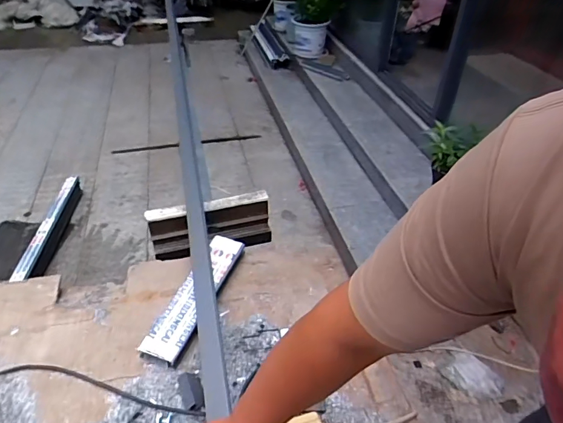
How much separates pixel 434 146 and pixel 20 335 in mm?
1527

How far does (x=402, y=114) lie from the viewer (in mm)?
2809

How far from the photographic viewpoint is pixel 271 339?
2.937 feet

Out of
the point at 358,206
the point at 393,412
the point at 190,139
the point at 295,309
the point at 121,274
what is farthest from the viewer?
the point at 358,206

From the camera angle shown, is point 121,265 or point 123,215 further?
point 123,215

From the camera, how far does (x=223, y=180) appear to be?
8.870ft

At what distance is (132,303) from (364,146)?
204.6 cm

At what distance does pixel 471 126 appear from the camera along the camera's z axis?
169.0 centimetres

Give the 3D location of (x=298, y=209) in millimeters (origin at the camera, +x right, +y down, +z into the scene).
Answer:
(94, -9, 2484)

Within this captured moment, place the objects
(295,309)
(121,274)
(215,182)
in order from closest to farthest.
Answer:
(295,309)
(121,274)
(215,182)

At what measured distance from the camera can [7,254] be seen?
6.733 feet

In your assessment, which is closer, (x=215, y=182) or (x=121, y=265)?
(x=121, y=265)

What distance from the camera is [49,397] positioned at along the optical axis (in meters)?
0.78

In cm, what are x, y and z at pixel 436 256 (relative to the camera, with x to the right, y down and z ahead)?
(12.3, 3.6, 34.8)

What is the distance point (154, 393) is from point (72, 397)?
143 millimetres

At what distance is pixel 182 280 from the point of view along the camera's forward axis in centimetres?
99.7

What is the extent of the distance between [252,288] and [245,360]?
7.38 inches

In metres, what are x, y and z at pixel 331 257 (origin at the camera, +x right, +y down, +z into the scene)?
(0.126, 0.115, 1.105)

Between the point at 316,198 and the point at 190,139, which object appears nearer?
the point at 190,139

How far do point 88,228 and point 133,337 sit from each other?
5.077ft

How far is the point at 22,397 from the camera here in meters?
0.77

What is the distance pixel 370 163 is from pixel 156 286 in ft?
6.09

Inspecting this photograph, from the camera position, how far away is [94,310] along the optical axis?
91.8cm
